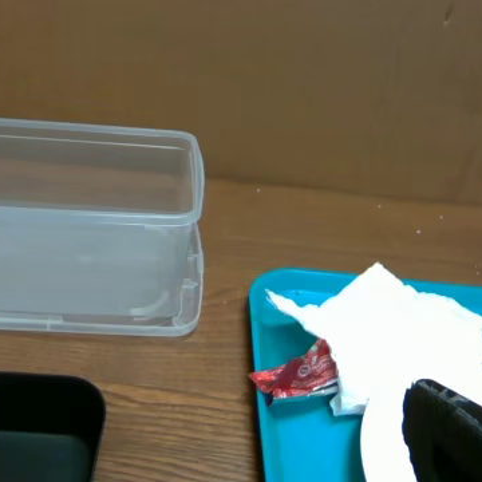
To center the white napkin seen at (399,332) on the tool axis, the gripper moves 15 cm right and 14 cm down.
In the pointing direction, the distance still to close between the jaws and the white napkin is 20 cm.
